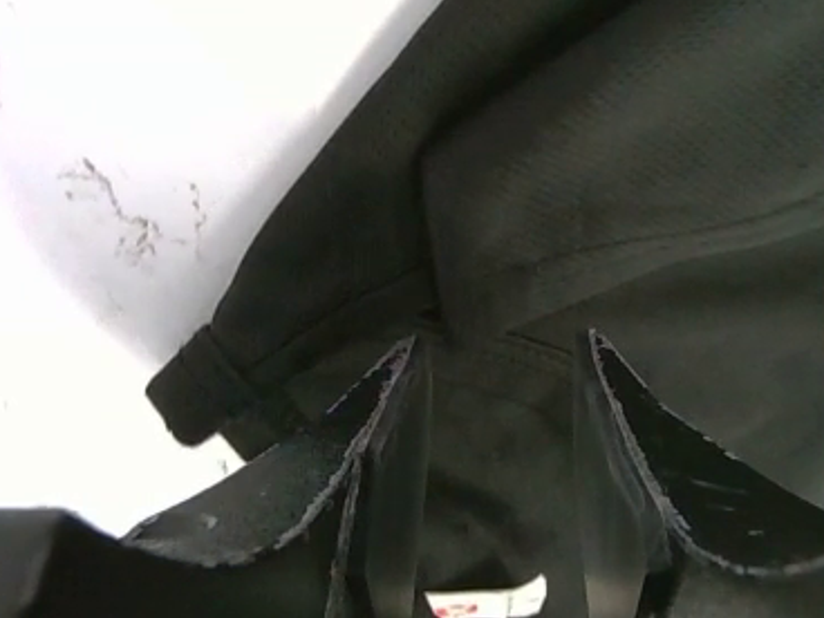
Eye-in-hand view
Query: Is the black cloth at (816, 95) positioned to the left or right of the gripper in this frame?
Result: right
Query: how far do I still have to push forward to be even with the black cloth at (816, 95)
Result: about 0.033 m
